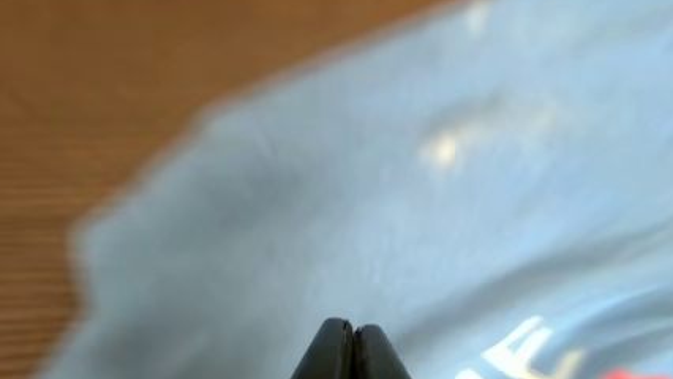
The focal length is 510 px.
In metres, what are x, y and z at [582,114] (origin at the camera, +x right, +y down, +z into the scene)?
(0.114, -0.035, 0.232)

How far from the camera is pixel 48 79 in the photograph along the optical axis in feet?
0.69

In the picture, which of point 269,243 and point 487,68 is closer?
point 269,243

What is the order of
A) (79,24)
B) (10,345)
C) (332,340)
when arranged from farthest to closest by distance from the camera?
1. (79,24)
2. (10,345)
3. (332,340)

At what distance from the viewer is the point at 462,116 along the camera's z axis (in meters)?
0.22

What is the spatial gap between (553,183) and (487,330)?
7.1 centimetres

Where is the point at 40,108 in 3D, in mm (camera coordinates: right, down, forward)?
(-118, -33, 207)

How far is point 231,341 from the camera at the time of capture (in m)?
0.20

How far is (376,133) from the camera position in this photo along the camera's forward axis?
217mm

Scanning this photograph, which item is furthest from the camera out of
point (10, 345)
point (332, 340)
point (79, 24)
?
point (79, 24)

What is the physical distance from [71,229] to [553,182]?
19.8 centimetres

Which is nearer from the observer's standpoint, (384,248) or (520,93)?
(384,248)

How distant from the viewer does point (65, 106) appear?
20.8cm

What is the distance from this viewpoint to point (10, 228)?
7.69 inches

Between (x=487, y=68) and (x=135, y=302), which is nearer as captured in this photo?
(x=135, y=302)

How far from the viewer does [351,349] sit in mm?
88

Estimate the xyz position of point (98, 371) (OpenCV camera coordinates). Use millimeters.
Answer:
(-84, 65, 188)

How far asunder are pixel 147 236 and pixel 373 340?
0.462 feet

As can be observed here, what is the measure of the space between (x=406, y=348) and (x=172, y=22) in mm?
167

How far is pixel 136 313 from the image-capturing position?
19.4 cm

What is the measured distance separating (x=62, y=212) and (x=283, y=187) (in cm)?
8.4

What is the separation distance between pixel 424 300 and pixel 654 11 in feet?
0.63

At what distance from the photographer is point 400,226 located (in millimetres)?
211
